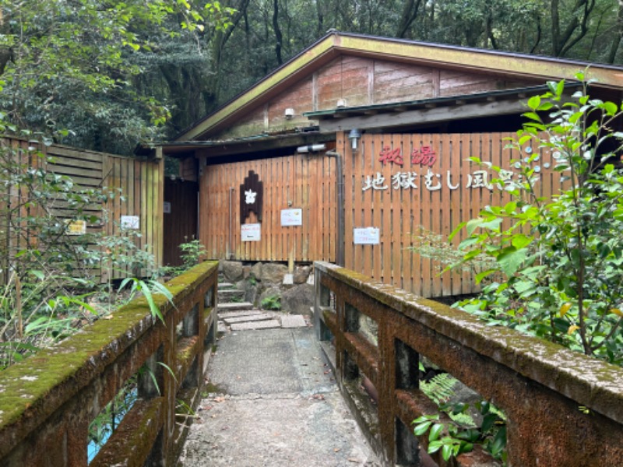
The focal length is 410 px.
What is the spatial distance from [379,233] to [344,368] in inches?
148

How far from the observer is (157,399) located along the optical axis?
2080mm

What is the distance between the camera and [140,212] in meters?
8.07

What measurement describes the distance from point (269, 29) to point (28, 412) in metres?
19.8

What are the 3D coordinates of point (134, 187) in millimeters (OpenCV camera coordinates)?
(-3448, -902, 8000)

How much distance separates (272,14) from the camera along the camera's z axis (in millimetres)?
17906

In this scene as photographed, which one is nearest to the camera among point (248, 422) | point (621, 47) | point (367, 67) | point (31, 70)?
point (248, 422)

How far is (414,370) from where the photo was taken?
2156mm

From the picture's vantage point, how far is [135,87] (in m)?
13.8

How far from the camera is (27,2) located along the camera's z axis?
6.21 m

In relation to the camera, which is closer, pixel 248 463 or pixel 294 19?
pixel 248 463

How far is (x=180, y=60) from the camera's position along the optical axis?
41.9 ft

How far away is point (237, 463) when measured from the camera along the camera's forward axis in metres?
2.52

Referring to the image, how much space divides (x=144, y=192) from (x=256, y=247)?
247cm

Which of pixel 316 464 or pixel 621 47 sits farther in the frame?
pixel 621 47

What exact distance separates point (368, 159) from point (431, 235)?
1.72 meters

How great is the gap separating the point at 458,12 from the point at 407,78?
7284 millimetres

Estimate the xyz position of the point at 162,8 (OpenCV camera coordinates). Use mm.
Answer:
(-2524, -3802, 6957)

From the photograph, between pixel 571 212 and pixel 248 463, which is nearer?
pixel 571 212

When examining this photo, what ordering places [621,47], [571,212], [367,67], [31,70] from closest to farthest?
1. [571,212]
2. [31,70]
3. [367,67]
4. [621,47]

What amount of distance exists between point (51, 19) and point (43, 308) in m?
5.88

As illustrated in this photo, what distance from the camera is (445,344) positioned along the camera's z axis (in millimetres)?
1642

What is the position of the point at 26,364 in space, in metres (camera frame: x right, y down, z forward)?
(-0.82, 0.38, 1.19)
